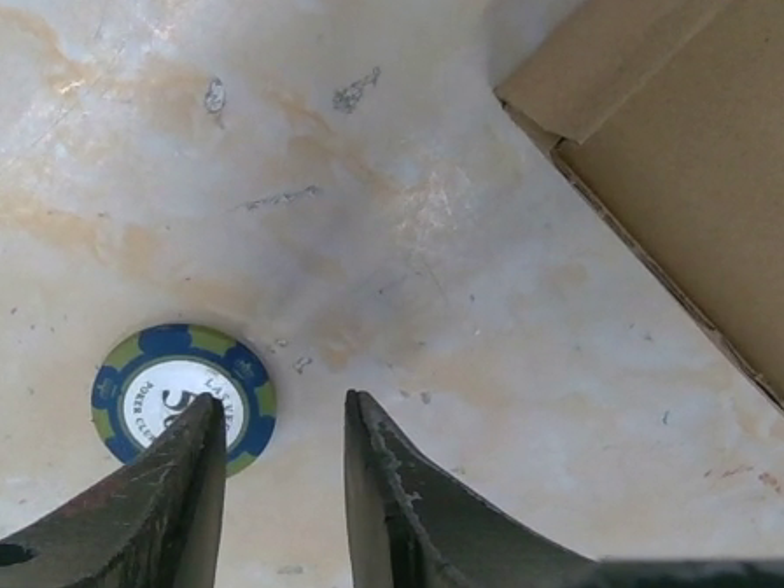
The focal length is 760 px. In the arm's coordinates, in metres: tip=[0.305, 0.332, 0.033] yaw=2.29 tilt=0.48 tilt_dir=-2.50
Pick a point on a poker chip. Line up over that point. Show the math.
Poker chip: pixel (154, 377)
Going straight down, the gripper lands at: (283, 371)
Offset right in the image ≈ -0.028 m
Offset up in the image ≈ 0.000 m
Image right, in the arm's axes = (cos(yaw), sin(yaw)) = (cos(2.29), sin(2.29)) = (-0.659, 0.752)
Image up, in the arm's axes = (-sin(yaw), cos(yaw)) = (-0.752, -0.659)
Move = offset right × image right + offset up × image up = -0.028 × (-0.659, 0.752) + 0.000 × (-0.752, -0.659) = (0.018, -0.021) m
Goal = tip + move = (0.305, 0.332) + (0.018, -0.021) = (0.323, 0.311) m
Distance to move = √(0.018² + (-0.021)²) = 0.028 m
Lined up before the move (within 0.02 m)? 0.028 ≥ 0.02, so no
